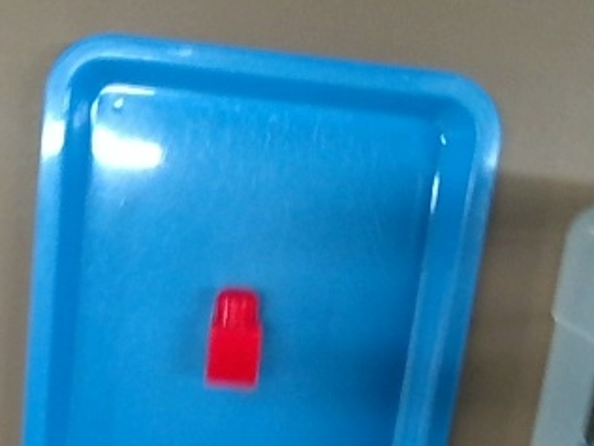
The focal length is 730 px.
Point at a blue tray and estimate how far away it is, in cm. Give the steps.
Location: (312, 183)
Edge pixels: (32, 294), (464, 344)
Apparent size = √((464 − 32)² + (344 − 294)²) = 435 px
Real size ≈ 26.8 cm
Depth = focal length × real size / apparent size = 730 × 26.8 / 435 = 45.0 cm
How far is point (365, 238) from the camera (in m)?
0.46
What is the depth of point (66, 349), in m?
0.47
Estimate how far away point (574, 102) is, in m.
0.45
